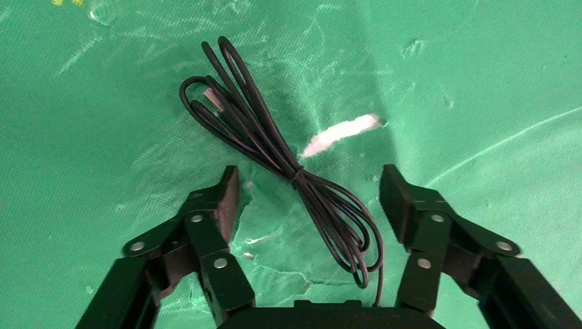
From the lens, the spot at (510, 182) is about 8 inches away.
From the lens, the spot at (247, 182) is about 6 inches away.
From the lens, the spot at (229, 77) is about 6 inches away.
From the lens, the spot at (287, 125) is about 6 inches away.
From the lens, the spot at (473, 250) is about 4 inches away.
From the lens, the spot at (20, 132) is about 5 inches away.
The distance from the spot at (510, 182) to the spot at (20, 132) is 11 inches.
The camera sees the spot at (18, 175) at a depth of 6 inches.
